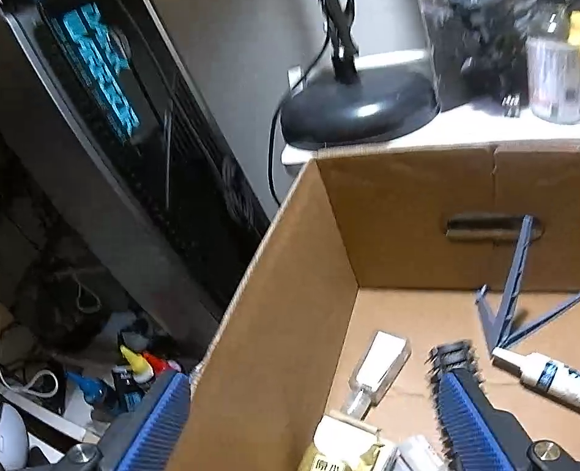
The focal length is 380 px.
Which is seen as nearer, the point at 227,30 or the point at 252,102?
the point at 227,30

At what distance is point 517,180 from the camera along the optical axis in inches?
8.93

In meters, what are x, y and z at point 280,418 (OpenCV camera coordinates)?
(-0.007, 0.112, 0.214)

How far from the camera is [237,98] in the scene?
0.46 meters

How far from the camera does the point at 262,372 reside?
0.20m

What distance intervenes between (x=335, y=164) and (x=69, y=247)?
1.886 feet

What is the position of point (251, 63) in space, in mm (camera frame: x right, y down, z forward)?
(-49, -211, 429)

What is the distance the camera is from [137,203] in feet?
1.00

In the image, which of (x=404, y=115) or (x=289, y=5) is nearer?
(x=404, y=115)

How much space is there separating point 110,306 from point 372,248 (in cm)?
52.6

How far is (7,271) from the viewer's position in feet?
1.82

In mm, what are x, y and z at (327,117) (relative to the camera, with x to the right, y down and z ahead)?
(30, -100, 308)

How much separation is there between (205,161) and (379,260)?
0.659ft

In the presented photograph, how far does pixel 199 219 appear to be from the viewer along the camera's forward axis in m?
0.36

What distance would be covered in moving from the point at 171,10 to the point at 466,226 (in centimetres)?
41.2

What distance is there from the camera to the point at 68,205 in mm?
298

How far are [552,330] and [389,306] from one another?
15.3cm

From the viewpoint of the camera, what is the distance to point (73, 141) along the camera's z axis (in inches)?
10.08

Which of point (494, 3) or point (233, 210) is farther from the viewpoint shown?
point (233, 210)

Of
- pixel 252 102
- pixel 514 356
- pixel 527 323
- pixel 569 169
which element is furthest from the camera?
pixel 252 102

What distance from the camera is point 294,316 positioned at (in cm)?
23.7

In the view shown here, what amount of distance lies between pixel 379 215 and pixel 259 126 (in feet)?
0.83

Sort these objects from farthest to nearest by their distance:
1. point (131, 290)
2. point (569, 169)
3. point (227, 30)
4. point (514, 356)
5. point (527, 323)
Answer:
1. point (227, 30)
2. point (131, 290)
3. point (527, 323)
4. point (514, 356)
5. point (569, 169)
